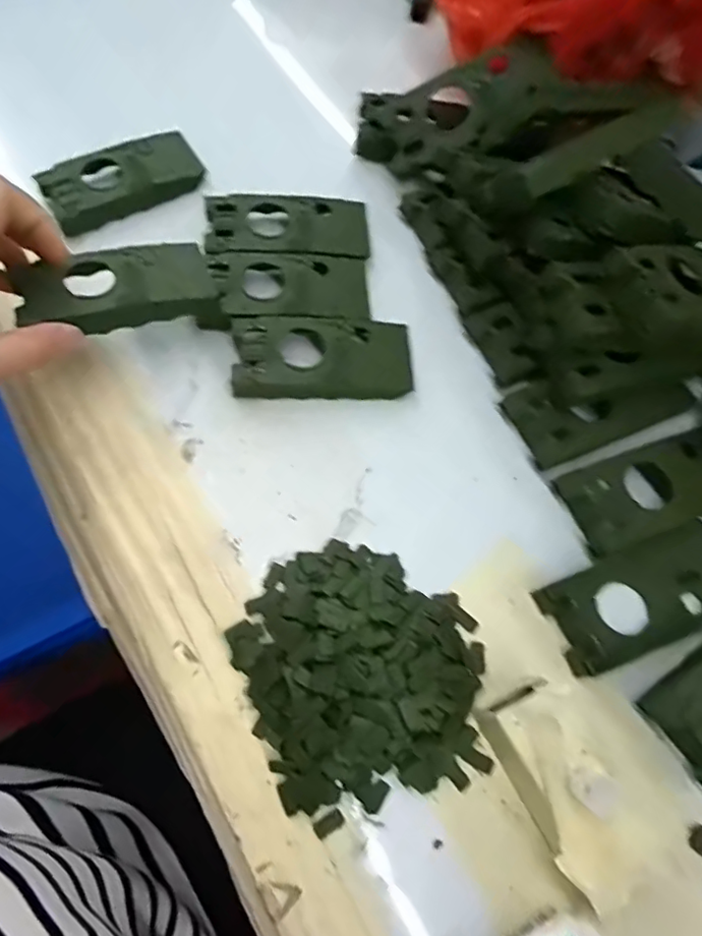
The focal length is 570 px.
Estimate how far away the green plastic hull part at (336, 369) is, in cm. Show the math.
Endpoints: (232, 367), (412, 368)
Physical span ≈ 10.5 cm
Span in pixels = √((412 - 232)² + (368 - 367)²) = 180 px
Distance = focal length × physical span / span in pixels = 570 × 10.5 / 180 = 33.2 cm
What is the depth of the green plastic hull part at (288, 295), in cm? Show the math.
Endpoints: (214, 283), (367, 286)
Physical span ≈ 9.3 cm
Span in pixels = √((367 - 214)² + (286 - 283)²) = 153 px
Distance = focal length × physical span / span in pixels = 570 × 9.3 / 153 = 34.6 cm
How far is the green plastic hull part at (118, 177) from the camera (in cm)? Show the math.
Endpoints: (49, 207), (194, 151)
Physical span ≈ 10.2 cm
Span in pixels = √((194 - 49)² + (207 - 151)²) = 155 px
Distance = focal length × physical span / span in pixels = 570 × 10.2 / 155 = 37.5 cm
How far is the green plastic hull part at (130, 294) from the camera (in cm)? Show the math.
Endpoints: (15, 292), (214, 280)
Physical span ≈ 11.0 cm
Span in pixels = √((214 - 15)² + (292 - 280)²) = 199 px
Distance = focal length × physical span / span in pixels = 570 × 11.0 / 199 = 31.5 cm
